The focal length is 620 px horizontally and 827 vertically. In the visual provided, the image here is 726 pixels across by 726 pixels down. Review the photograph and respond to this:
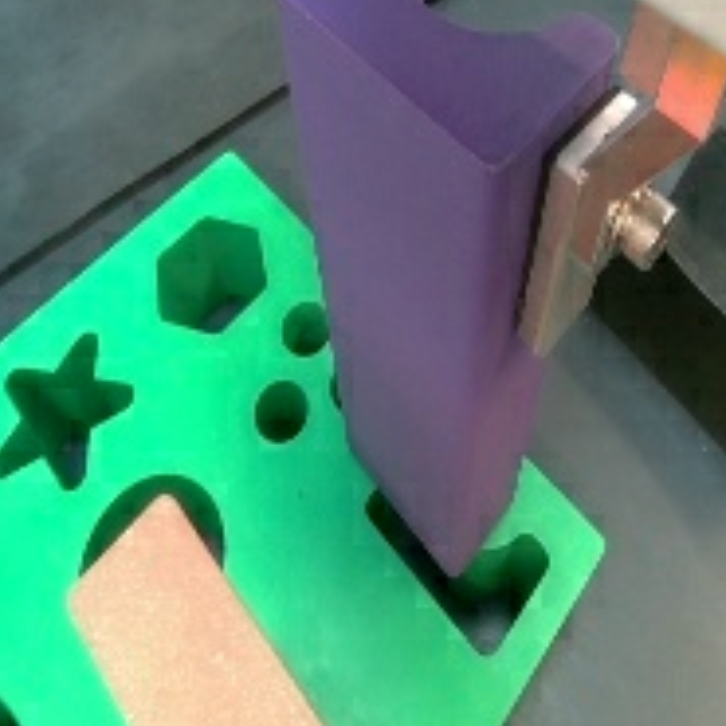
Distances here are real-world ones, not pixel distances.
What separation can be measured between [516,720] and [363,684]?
0.077 metres

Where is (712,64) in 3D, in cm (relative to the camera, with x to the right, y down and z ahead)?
(4.9, -3.1, 8.1)

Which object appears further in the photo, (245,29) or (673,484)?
(245,29)

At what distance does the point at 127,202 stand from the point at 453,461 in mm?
281

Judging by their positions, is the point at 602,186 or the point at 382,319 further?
the point at 382,319

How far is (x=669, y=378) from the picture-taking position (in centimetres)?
29.9

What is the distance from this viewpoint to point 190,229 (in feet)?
0.979

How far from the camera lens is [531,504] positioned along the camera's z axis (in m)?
0.231

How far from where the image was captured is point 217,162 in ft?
1.032

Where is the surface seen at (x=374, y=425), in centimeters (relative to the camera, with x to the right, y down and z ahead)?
(0.4, 1.6, 20.7)

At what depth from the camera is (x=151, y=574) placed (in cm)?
12.4

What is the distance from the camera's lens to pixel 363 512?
0.769 ft

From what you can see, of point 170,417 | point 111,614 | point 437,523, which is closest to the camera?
point 111,614

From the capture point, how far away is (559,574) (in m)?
0.220

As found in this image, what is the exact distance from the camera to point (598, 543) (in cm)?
22.3

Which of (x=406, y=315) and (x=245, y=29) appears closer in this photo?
(x=406, y=315)

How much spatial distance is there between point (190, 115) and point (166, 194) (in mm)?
39

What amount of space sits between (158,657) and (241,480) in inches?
4.95

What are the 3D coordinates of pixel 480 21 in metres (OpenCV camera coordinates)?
(0.086, -0.186, 0.433)

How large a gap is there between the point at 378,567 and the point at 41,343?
165mm

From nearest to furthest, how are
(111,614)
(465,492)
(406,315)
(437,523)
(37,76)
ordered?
(111,614) → (406,315) → (465,492) → (437,523) → (37,76)

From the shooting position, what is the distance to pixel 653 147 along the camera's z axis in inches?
3.75
